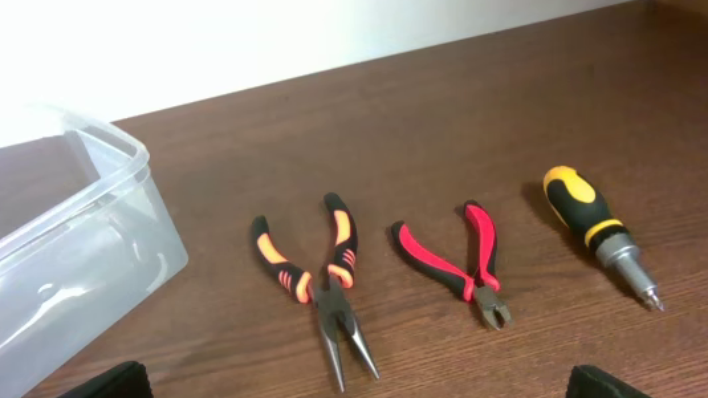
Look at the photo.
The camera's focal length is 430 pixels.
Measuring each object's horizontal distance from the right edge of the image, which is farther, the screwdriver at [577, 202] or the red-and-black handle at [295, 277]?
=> the red-and-black handle
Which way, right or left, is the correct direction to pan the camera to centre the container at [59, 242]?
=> left
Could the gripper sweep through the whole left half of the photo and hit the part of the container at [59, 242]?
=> yes
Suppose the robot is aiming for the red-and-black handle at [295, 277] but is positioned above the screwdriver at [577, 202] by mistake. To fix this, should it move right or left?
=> left
